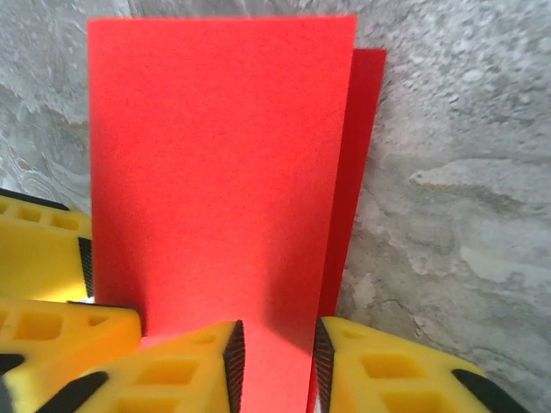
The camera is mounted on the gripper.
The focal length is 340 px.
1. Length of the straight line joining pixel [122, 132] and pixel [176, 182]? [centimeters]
I get 2.2 centimeters.
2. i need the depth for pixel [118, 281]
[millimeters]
Estimated at 114 millimeters.
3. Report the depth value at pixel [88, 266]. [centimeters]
13.7 centimeters from the camera.
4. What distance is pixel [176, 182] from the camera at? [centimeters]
It's about 9.6 centimeters away.
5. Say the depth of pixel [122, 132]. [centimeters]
About 9.8 centimeters.
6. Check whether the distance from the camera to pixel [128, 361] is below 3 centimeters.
No.
